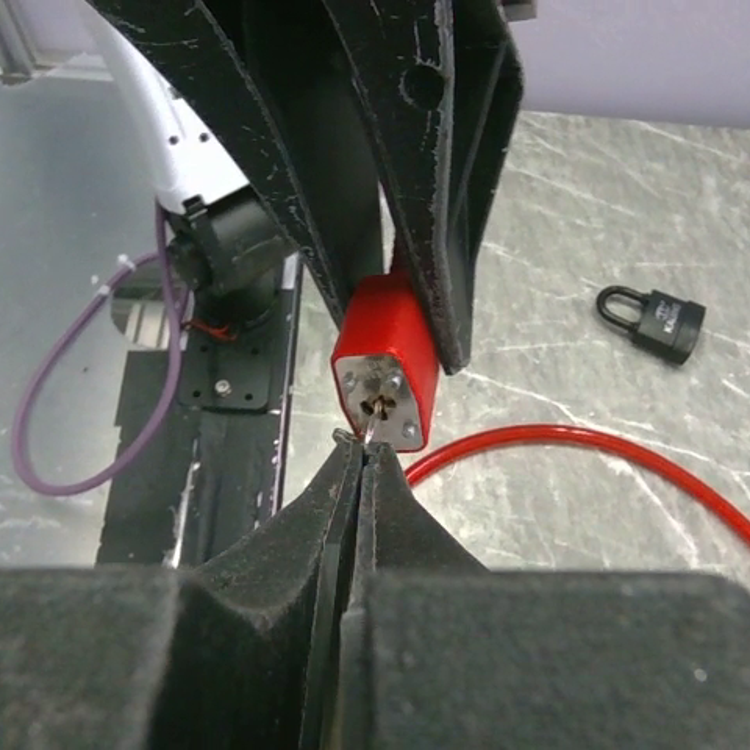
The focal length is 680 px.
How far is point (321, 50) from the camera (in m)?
0.149
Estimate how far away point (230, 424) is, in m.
0.521
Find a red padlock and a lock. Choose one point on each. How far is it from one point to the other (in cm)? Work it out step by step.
Red padlock: pixel (385, 358), depth: about 14.7 cm
Lock: pixel (666, 328), depth: about 57.1 cm
Gap across the image: about 23.6 cm
Depth gap = 57.1 - 14.7 = 42.4 cm
Distance = sqrt(gap across the image^2 + depth gap^2) = sqrt(23.6^2 + 42.4^2) = 48.5 cm
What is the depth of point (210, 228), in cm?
43.1
